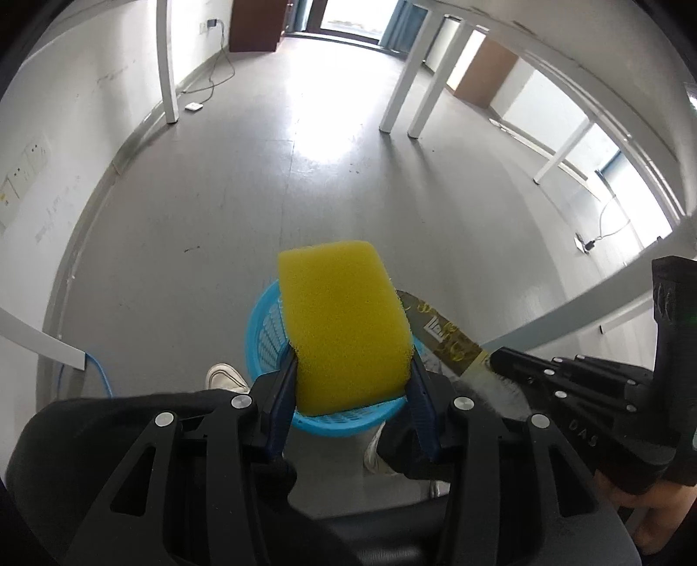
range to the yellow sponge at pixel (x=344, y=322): 11.7 centimeters
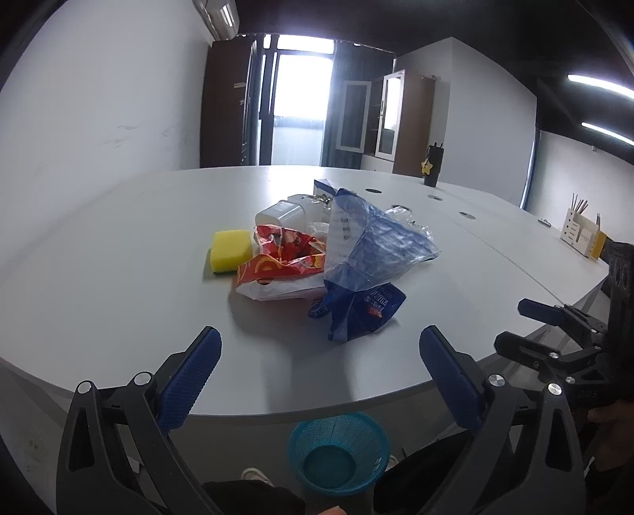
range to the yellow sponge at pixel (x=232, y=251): 30.2 centimeters
